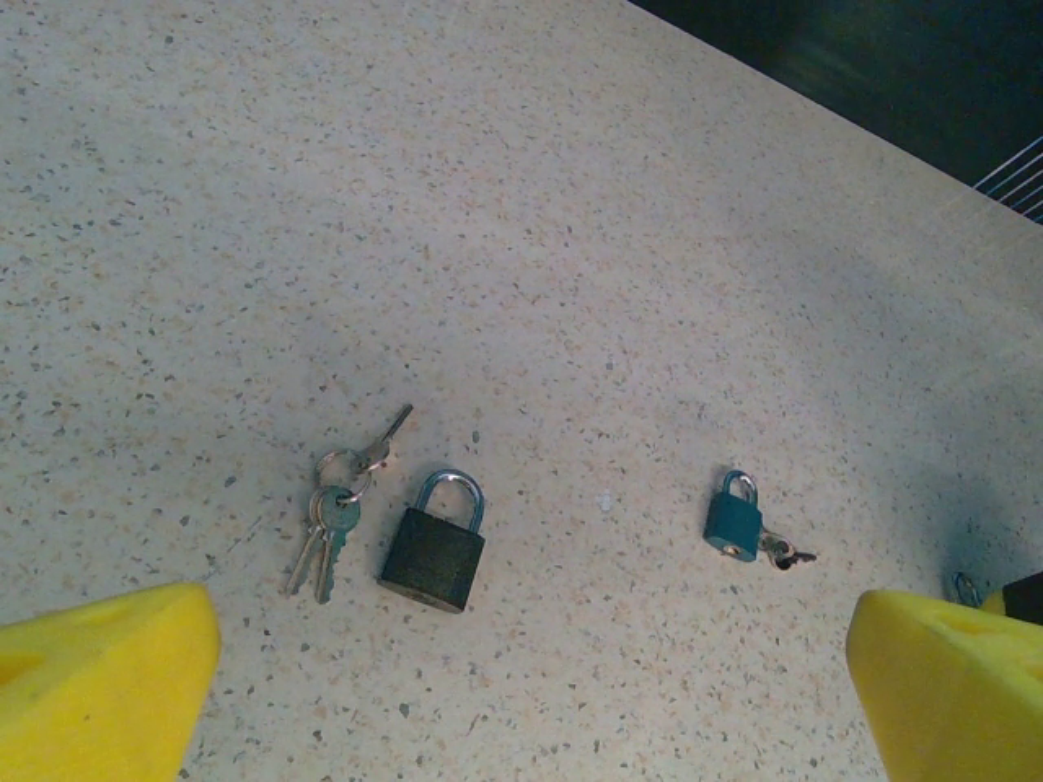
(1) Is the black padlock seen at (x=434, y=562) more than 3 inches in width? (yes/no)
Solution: no
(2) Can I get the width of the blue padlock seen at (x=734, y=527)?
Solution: 1.0 inches
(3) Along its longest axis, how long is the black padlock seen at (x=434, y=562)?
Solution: 2.0 inches
